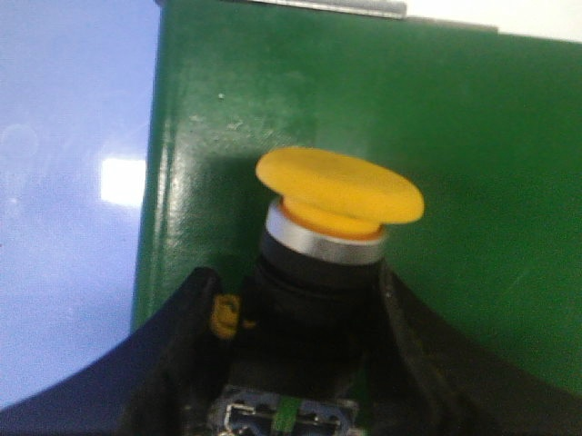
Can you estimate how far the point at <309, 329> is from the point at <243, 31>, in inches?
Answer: I get 3.7 inches.
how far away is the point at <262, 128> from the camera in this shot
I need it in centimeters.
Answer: 14.4 centimeters or so.
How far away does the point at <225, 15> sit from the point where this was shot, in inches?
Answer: The depth is 5.6 inches.
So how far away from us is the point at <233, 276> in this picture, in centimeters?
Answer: Approximately 14.4 centimeters.
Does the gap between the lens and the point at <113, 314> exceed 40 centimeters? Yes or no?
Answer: No.
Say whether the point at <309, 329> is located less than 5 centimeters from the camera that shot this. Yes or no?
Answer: No.
